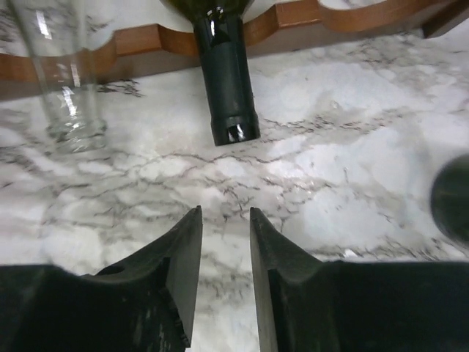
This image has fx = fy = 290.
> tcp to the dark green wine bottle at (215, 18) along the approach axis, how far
approx. 9.3 centimetres
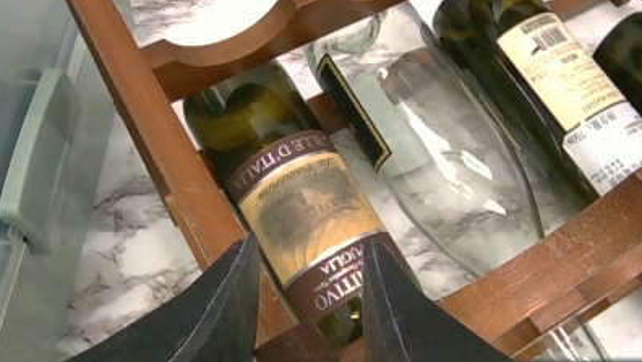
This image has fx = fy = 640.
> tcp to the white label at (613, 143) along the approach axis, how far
approx. 18.3 centimetres
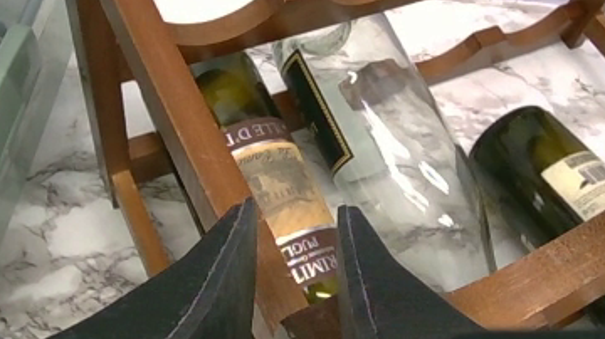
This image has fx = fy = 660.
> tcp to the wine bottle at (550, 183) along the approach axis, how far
approx. 15.7 centimetres
